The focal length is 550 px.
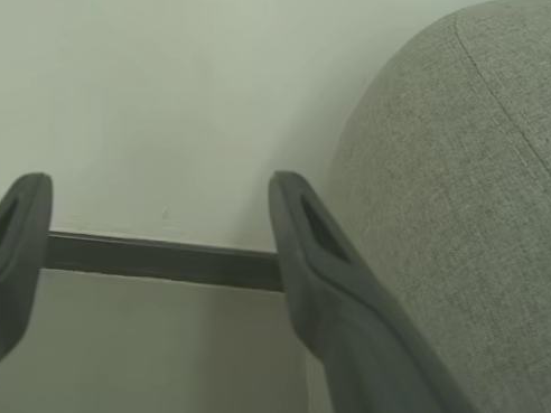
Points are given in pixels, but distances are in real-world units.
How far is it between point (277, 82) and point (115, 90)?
12.2 centimetres

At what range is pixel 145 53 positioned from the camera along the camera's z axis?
15.16 inches

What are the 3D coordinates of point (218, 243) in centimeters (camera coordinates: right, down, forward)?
(-5.1, 3.3, 50.8)

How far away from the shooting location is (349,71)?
1.295 ft

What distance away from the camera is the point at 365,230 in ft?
0.86

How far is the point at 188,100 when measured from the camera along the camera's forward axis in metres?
0.41

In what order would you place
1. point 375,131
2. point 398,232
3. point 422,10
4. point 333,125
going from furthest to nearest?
point 333,125
point 422,10
point 375,131
point 398,232

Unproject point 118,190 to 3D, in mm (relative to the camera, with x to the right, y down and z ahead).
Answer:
(-137, -14, 470)

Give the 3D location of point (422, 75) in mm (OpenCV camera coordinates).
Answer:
(68, -62, 266)

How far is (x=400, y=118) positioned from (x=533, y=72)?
2.29 inches

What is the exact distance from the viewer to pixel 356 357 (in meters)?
0.08

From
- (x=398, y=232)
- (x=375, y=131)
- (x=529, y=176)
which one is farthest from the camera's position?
(x=375, y=131)

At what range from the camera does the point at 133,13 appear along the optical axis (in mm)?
366

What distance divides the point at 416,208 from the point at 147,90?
25.0cm

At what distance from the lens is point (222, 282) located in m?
0.53

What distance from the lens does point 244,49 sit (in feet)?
1.26

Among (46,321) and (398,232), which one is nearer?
(398,232)

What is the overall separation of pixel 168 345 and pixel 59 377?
96 millimetres

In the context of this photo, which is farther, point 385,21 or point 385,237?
point 385,21

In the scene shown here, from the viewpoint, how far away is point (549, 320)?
15.5 centimetres

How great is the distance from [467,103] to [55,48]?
0.29m

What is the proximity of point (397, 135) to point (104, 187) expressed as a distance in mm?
292

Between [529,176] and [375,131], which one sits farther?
[375,131]
